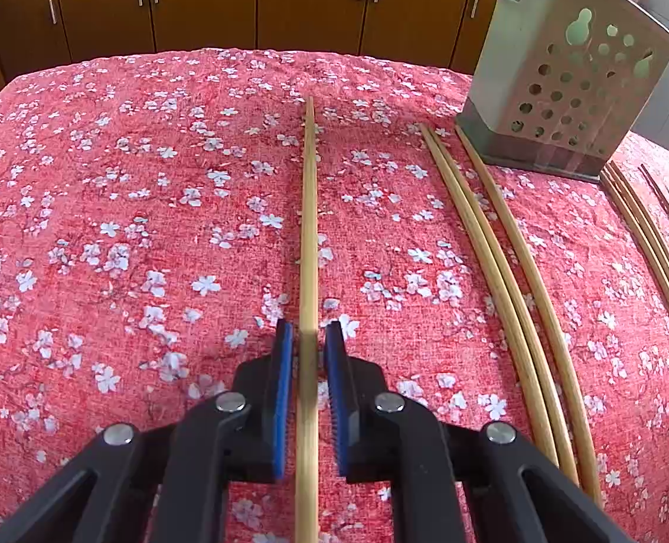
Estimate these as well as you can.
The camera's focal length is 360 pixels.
Please tell me the depth of the spot at pixel [339, 147] as seen from the camera. Reply in plain English.
I'd say 19.9 cm.
Please tell me the depth of the spot at pixel [391, 10] as seen from the camera. Reply in plain English.
I'd say 101.0 cm.
Please tell me the depth of the spot at pixel [185, 186] as seen from the camera. Reply in plain English.
I'd say 16.5 cm.
Please tell me the depth of the spot at pixel [382, 363] as seen from the camera. Reply in plain English.
I'd say 12.9 cm.
Please tell me the depth of the spot at pixel [369, 336] as seen from the camera. Reply in plain English.
I'd say 13.4 cm.
Please tell me the depth of the spot at pixel [260, 534] as seen from the camera. Reply in plain English.
I'd say 8.9 cm.
